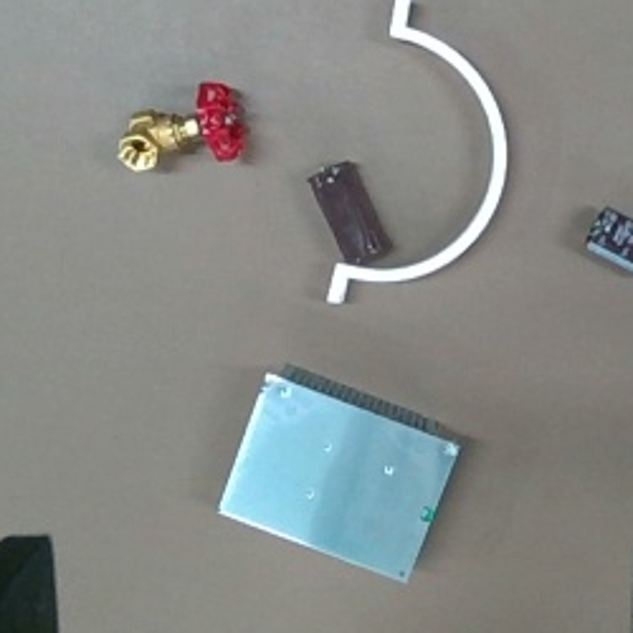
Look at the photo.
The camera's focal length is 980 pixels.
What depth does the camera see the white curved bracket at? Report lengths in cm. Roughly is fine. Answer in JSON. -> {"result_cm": 61}
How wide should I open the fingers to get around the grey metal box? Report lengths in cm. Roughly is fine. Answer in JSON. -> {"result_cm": 13}
